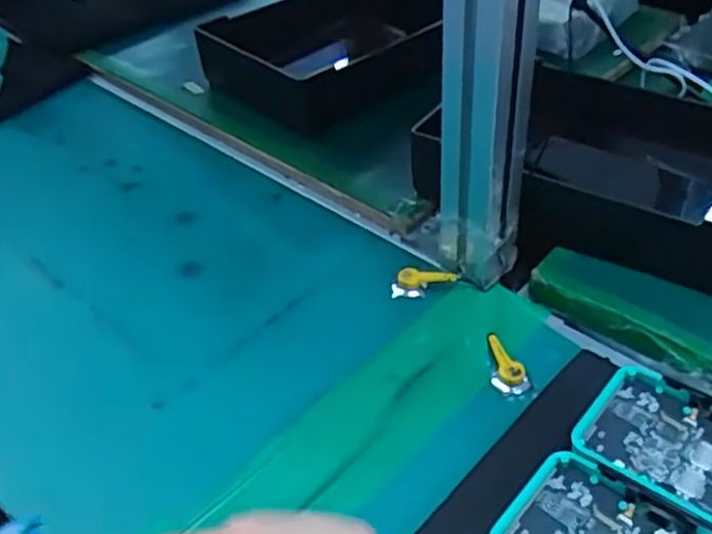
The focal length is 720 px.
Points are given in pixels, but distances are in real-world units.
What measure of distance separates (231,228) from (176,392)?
16.1 cm

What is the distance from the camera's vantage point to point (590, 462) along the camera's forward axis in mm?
379

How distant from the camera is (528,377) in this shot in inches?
17.95

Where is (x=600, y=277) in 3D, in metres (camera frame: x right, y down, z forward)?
(0.171, 0.007, 0.492)

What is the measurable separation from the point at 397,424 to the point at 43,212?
36.1cm

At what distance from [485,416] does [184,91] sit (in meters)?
0.458

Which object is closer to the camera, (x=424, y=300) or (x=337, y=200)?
(x=424, y=300)

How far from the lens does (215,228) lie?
585 millimetres

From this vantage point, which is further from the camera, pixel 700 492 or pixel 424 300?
pixel 424 300

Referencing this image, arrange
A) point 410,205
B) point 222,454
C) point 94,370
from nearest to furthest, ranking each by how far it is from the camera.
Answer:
point 222,454, point 94,370, point 410,205

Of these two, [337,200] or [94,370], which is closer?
[94,370]

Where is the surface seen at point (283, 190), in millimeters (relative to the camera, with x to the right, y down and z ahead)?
(-59, -64, 614)

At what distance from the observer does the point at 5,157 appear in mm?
673

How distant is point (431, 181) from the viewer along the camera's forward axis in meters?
0.556

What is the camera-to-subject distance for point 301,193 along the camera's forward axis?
607 millimetres

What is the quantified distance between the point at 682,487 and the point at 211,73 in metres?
0.564

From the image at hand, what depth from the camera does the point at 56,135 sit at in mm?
676

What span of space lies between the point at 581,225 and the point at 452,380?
144 millimetres

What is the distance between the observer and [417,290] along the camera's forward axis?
0.513 metres

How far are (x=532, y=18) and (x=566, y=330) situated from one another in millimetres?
204

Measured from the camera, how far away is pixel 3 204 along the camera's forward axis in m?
0.621

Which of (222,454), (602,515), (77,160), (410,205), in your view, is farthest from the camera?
(77,160)

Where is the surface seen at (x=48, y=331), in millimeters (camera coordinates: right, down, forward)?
(-210, 44, 520)
